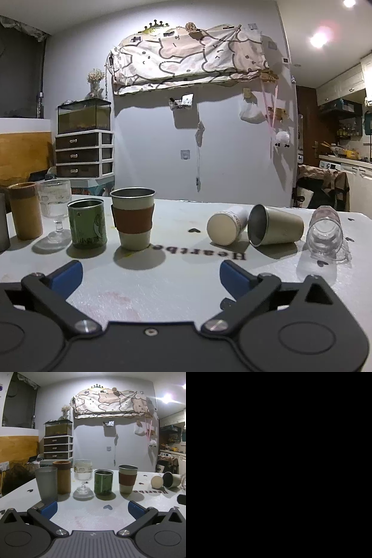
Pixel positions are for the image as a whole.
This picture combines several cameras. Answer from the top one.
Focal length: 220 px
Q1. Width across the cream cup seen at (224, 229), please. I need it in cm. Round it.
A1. 6 cm

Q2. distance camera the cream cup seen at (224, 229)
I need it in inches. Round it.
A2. 15 in

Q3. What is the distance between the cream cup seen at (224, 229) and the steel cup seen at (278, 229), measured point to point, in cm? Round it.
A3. 10 cm

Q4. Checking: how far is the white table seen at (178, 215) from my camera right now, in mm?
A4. 587 mm

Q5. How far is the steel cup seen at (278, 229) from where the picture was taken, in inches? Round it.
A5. 14 in

